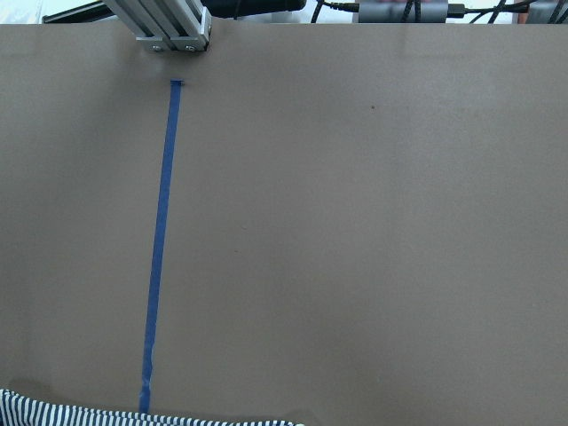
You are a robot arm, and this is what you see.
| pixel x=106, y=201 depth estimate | 0.391 m |
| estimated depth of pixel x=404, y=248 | 0.350 m |
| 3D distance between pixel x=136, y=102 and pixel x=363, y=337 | 0.303 m |
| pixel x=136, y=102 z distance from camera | 0.397 m |
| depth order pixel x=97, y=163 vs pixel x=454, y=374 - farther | Pixel x=97, y=163 |
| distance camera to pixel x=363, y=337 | 0.347 m |
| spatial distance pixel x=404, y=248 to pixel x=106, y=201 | 0.278 m |
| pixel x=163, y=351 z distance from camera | 0.368 m |
